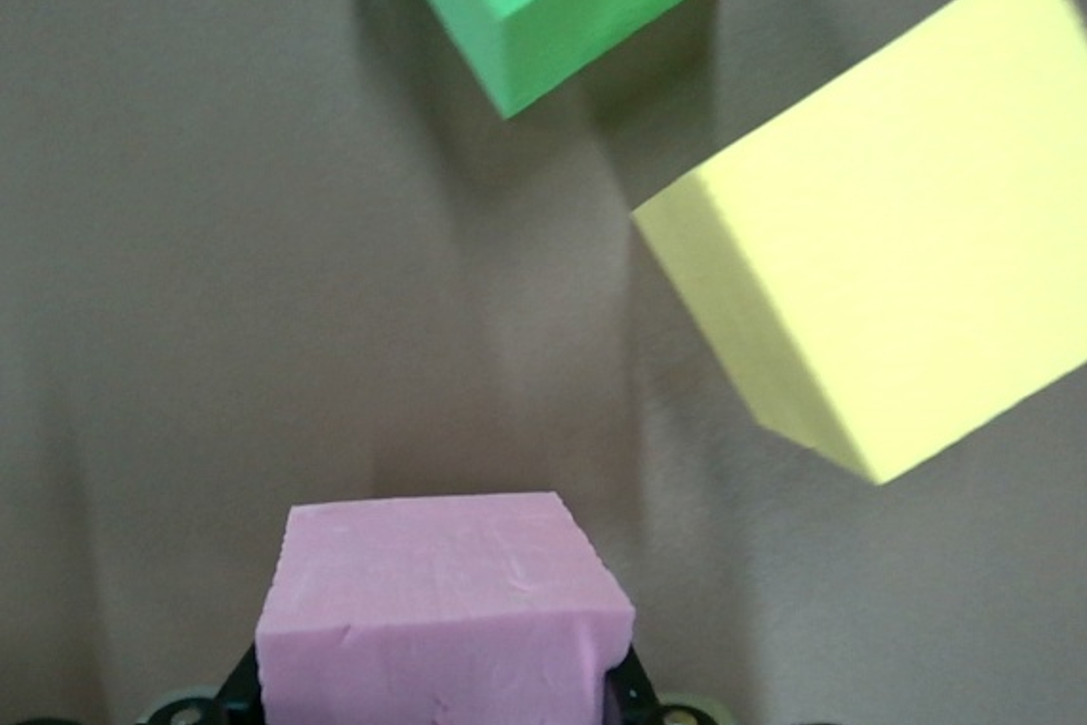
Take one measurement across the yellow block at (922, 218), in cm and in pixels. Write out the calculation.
Physical size ≈ 5.8 cm
Endpoints: (835, 80), (1031, 391)
Size in pixels = √((1031 - 835)² + (391 - 80)²) = 368 px
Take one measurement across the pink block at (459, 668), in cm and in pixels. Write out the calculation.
Physical size ≈ 5.5 cm
Endpoints: (261, 668), (608, 668)
Size in pixels = 608 - 261 = 347 px
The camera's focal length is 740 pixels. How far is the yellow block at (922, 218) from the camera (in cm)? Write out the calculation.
Depth = focal length × physical size / size in pixels = 740 × 5.8 / 368 = 11.7 cm
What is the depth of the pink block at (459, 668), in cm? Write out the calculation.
Depth = focal length × physical size / size in pixels = 740 × 5.5 / 347 = 11.7 cm
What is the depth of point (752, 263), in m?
0.12
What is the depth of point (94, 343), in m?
0.18
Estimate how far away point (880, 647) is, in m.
0.18
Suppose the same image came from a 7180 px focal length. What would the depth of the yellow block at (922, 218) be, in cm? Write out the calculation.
Depth = focal length × physical size / size in pixels = 7180 × 5.8 / 368 = 113.2 cm
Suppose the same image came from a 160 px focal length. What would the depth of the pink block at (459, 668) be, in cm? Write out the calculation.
Depth = focal length × physical size / size in pixels = 160 × 5.5 / 347 = 2.5 cm
